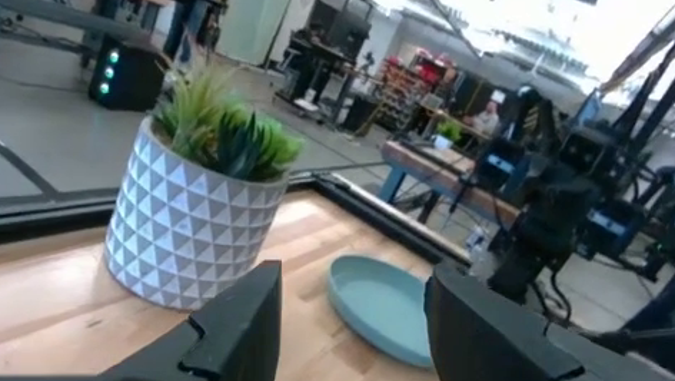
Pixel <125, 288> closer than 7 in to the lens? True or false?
false
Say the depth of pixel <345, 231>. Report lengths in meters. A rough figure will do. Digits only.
0.73
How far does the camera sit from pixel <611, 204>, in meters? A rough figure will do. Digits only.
0.54
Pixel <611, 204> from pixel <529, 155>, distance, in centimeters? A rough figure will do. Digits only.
10
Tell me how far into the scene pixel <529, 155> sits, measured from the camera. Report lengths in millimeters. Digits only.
575
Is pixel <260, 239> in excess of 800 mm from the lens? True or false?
false
